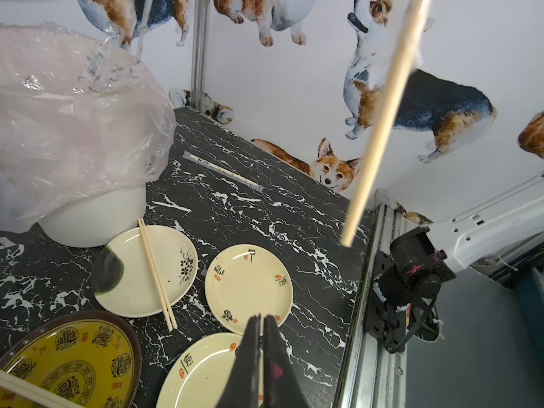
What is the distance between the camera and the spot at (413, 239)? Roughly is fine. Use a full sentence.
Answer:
The estimated depth of the spot at (413, 239) from the camera is 15 in.
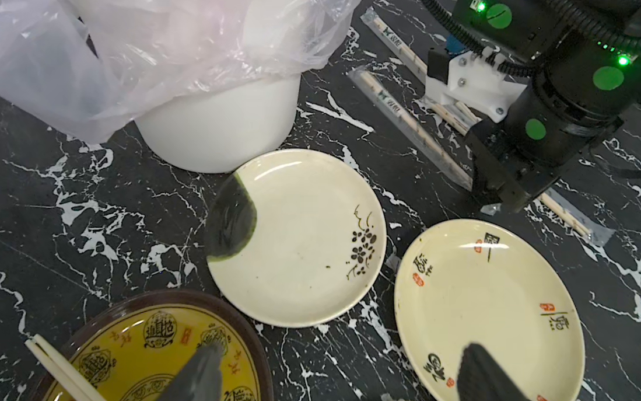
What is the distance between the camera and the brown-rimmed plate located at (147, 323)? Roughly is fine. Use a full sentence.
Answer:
The estimated depth of the brown-rimmed plate located at (147, 323) from the camera is 12 in.
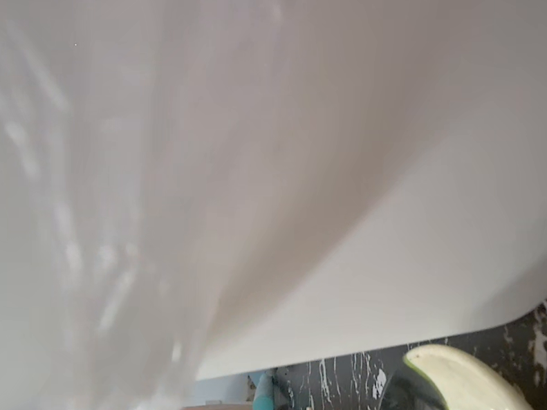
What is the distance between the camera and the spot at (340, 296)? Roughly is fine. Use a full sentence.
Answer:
The estimated depth of the spot at (340, 296) from the camera is 3 in.
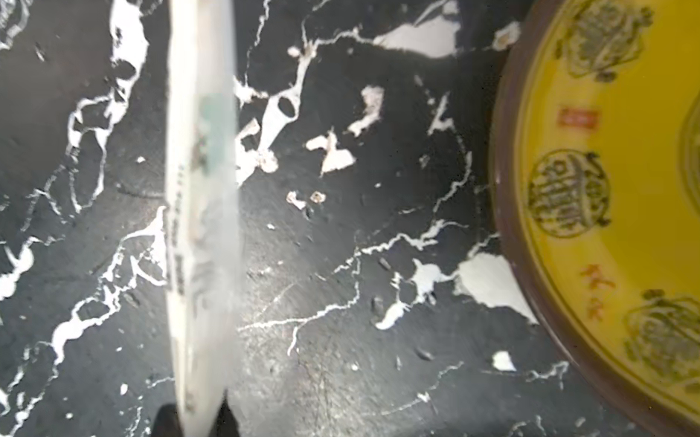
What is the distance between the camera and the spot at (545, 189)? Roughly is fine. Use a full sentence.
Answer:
The estimated depth of the spot at (545, 189) from the camera is 6 in.
